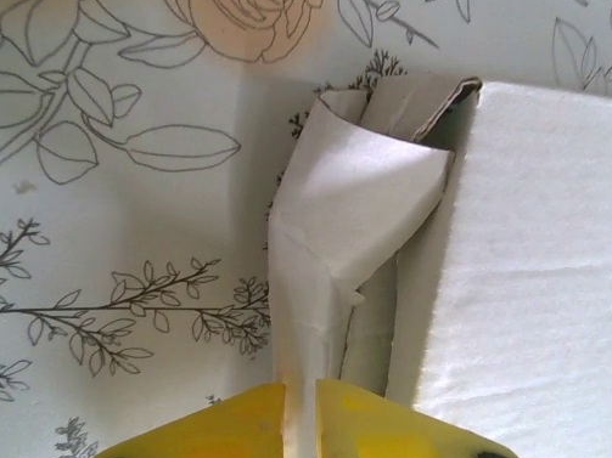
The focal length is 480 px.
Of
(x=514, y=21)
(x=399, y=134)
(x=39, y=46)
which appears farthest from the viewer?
(x=514, y=21)

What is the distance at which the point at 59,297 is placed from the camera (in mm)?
80

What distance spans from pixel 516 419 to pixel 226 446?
0.085 meters

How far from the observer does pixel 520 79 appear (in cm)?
12.2

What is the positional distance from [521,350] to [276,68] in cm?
8.6

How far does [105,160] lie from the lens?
0.077 metres

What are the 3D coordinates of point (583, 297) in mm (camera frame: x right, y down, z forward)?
(69, 17, 118)

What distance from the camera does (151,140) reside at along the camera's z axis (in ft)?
0.262

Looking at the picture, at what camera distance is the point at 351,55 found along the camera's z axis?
3.73 inches

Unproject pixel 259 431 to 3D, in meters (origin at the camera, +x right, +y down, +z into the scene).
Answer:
(-0.007, 0.031, 0.071)

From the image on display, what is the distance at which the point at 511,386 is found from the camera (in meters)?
0.116

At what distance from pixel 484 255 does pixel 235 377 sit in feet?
0.197

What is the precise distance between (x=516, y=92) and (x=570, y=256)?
0.045 m

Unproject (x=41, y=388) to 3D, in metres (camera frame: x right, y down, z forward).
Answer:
(-0.048, 0.029, 0.084)

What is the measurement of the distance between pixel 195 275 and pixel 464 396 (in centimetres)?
6.8

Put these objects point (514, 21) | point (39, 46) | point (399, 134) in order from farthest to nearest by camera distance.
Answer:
point (514, 21) > point (399, 134) > point (39, 46)

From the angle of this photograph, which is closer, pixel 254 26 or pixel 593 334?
pixel 254 26

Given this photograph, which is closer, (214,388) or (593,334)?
(214,388)

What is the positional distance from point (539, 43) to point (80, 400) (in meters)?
0.134

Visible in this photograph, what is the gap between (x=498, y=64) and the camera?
11.7cm

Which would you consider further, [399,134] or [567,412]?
[567,412]

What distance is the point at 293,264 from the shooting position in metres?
0.095

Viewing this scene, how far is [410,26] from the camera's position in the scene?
100 mm
